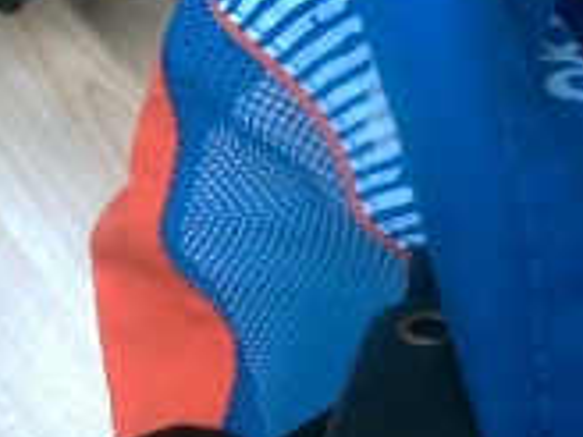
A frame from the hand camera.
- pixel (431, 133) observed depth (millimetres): 73
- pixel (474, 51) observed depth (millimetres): 73
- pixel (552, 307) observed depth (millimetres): 66
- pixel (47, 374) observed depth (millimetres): 244
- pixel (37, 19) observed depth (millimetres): 286
